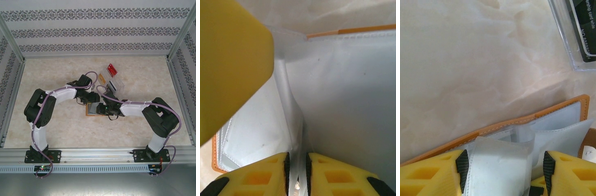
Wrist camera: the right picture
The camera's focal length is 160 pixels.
Q1. Let me know the depth of pixel (497, 156). In cm, please. No need to be exact. Digits only.
A1. 10

Q2. Is the camera more than 4 centimeters away from pixel (459, 73)?
A2. Yes

Q3. Quick one: pixel (525, 110) nearer the lens than pixel (452, 21)?
A3. No

Q4. does the camera sit more than 19 centimeters from pixel (556, 32)
A4. No

